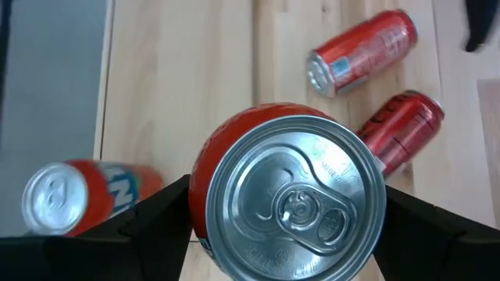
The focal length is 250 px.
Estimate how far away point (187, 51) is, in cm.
34.7
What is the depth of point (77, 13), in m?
1.332
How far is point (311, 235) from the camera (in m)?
0.079
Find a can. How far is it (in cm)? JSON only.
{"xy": [287, 187], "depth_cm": 7.9}
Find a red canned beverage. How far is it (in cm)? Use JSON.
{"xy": [398, 131], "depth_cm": 26.8}
